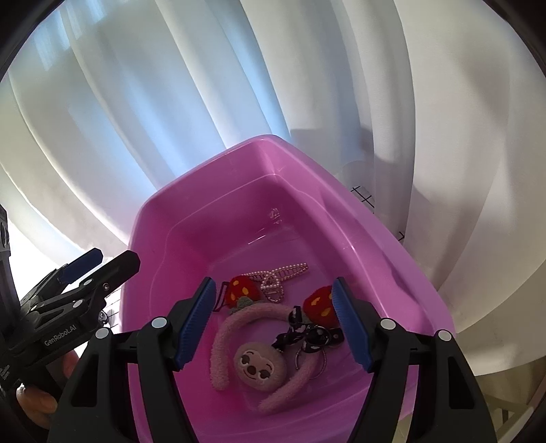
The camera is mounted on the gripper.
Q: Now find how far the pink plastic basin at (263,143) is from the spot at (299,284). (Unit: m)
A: 0.225 m
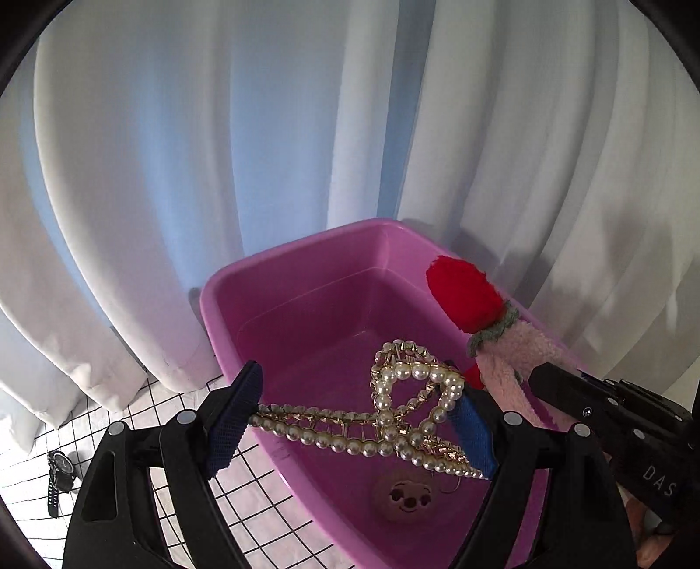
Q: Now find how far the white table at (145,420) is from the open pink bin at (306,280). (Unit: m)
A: 0.309 m
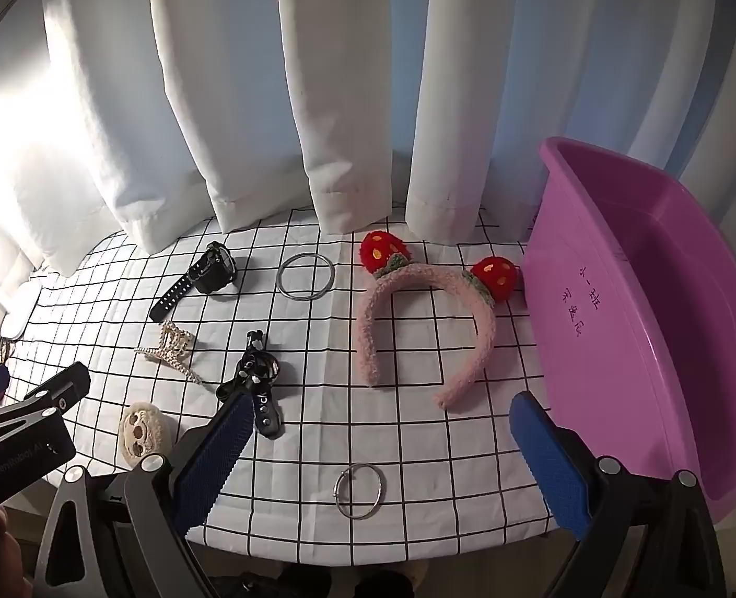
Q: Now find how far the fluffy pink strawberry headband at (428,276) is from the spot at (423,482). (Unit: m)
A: 0.218 m
